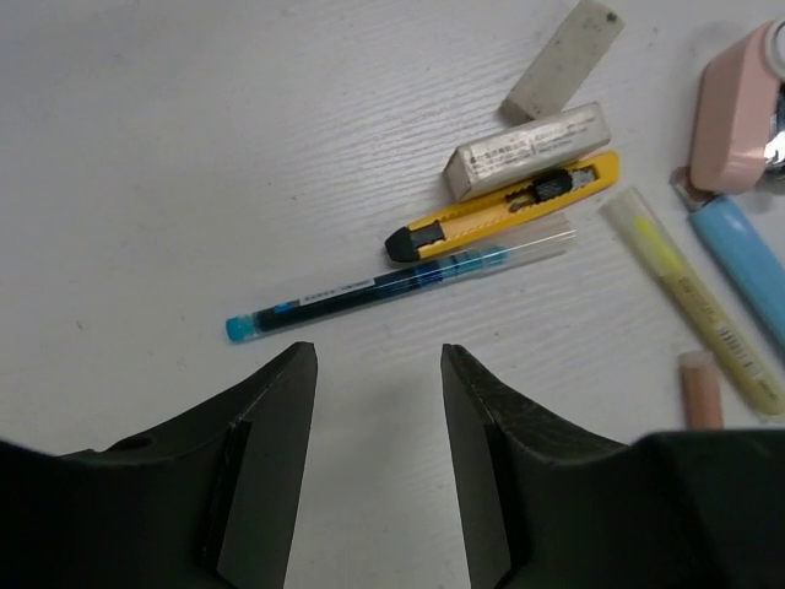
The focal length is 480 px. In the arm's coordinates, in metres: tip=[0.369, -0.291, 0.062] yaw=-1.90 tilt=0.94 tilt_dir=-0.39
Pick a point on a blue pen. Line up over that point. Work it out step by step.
Blue pen: pixel (368, 285)
Going straight down, the gripper lands at: (371, 346)
Offset right in the picture ≈ -0.002 m
Offset up in the picture ≈ 0.024 m
Picture right, in the arm's axes = (cos(yaw), sin(yaw)) = (cos(-1.90), sin(-1.90)) = (-0.323, -0.946)
Picture up, in the arm's axes = (-sin(yaw), cos(yaw)) = (0.946, -0.323)
Move = offset right × picture right + offset up × picture up = -0.002 × (-0.323, -0.946) + 0.024 × (0.946, -0.323) = (0.023, -0.006) m
New position = tip + move = (0.369, -0.291) + (0.023, -0.006) = (0.392, -0.297) m
Distance to move = √(0.023² + (-0.006)²) = 0.024 m
Lined up to begin with (within 0.02 m)? 0.024 ≥ 0.02, so no
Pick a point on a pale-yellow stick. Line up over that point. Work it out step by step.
Pale-yellow stick: pixel (693, 298)
Going straight down, the gripper lands at: (371, 346)
Offset right in the picture ≈ 0.131 m
Offset up in the picture ≈ 0.018 m
Picture right, in the arm's axes = (cos(yaw), sin(yaw)) = (cos(-1.90), sin(-1.90)) = (-0.323, -0.946)
Picture up, in the arm's axes = (-sin(yaw), cos(yaw)) = (0.946, -0.323)
Move = offset right × picture right + offset up × picture up = 0.131 × (-0.323, -0.946) + 0.018 × (0.946, -0.323) = (-0.025, -0.130) m
New position = tip + move = (0.369, -0.291) + (-0.025, -0.130) = (0.344, -0.421) m
Distance to move = √((-0.025)² + (-0.130)²) = 0.132 m
Lined up to begin with (within 0.02 m)? 0.132 ≥ 0.02, so no
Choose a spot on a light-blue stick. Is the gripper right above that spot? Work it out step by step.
Light-blue stick: pixel (742, 252)
Going straight down, the gripper lands at: (371, 346)
Offset right in the picture ≈ 0.153 m
Offset up in the picture ≈ 0.038 m
Picture right, in the arm's axes = (cos(yaw), sin(yaw)) = (cos(-1.90), sin(-1.90)) = (-0.323, -0.946)
Picture up, in the arm's axes = (-sin(yaw), cos(yaw)) = (0.946, -0.323)
Move = offset right × picture right + offset up × picture up = 0.153 × (-0.323, -0.946) + 0.038 × (0.946, -0.323) = (-0.013, -0.157) m
New position = tip + move = (0.369, -0.291) + (-0.013, -0.157) = (0.356, -0.448) m
Distance to move = √((-0.013)² + (-0.157)²) = 0.158 m
Lined up (within 0.02 m)? 0.158 ≥ 0.02, so no
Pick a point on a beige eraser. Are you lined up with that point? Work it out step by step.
Beige eraser: pixel (561, 58)
Going straight down, the gripper lands at: (371, 346)
Offset right in the picture ≈ 0.073 m
Offset up in the picture ≈ 0.113 m
Picture right, in the arm's axes = (cos(yaw), sin(yaw)) = (cos(-1.90), sin(-1.90)) = (-0.323, -0.946)
Picture up, in the arm's axes = (-sin(yaw), cos(yaw)) = (0.946, -0.323)
Move = offset right × picture right + offset up × picture up = 0.073 × (-0.323, -0.946) + 0.113 × (0.946, -0.323) = (0.083, -0.106) m
New position = tip + move = (0.369, -0.291) + (0.083, -0.106) = (0.452, -0.397) m
Distance to move = √(0.083² + (-0.106)²) = 0.135 m
Lined up (within 0.02 m)? 0.135 ≥ 0.02, so no
